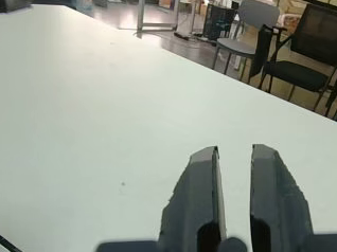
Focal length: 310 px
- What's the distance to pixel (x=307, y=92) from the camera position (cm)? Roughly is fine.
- Pixel (x=307, y=92) sits about 260 cm away.
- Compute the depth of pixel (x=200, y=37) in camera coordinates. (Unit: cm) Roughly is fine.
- 402 cm or so.
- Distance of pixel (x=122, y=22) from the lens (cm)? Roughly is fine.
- It's about 390 cm away.
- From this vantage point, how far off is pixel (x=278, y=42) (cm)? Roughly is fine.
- I'd say 242 cm.
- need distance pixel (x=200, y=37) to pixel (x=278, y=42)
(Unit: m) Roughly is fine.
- Best guess: 1.71 m.
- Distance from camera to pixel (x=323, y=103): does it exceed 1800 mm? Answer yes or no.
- yes
